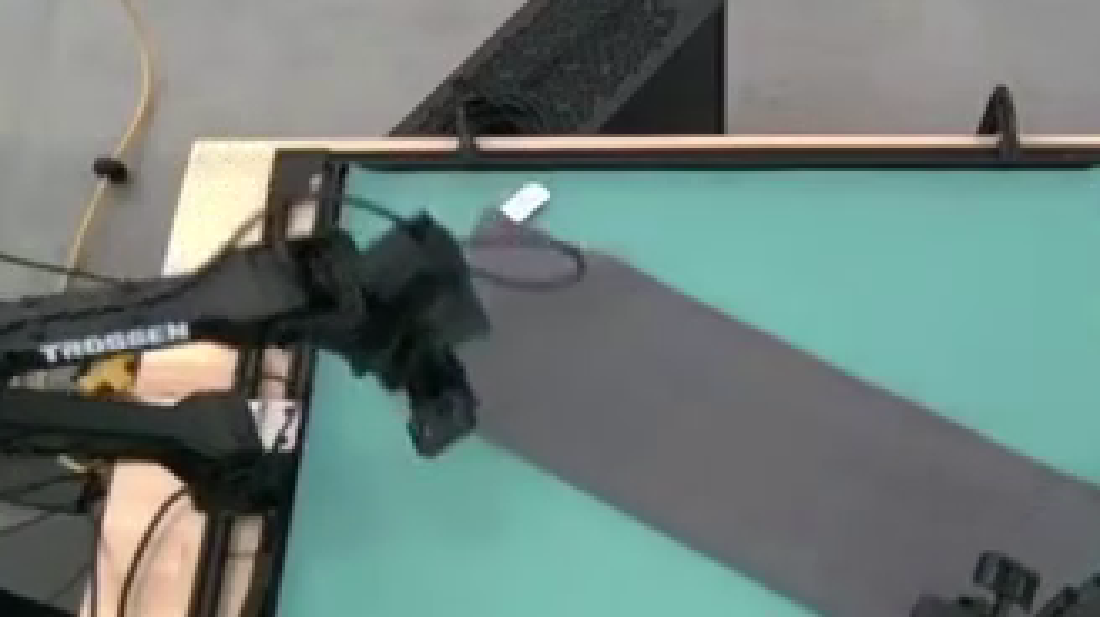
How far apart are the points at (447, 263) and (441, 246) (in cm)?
1.6
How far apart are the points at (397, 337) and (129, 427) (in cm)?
21.8
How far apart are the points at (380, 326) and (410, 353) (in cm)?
4.4
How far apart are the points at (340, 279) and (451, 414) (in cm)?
14.7
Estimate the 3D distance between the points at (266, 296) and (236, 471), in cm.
23.1
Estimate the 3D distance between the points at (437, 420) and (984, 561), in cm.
47.7
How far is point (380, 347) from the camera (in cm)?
86.5
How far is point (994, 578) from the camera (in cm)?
90.4
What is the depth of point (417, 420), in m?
0.893
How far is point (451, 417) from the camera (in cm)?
87.9
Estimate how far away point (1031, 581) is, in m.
0.917
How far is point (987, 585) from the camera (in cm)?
90.3
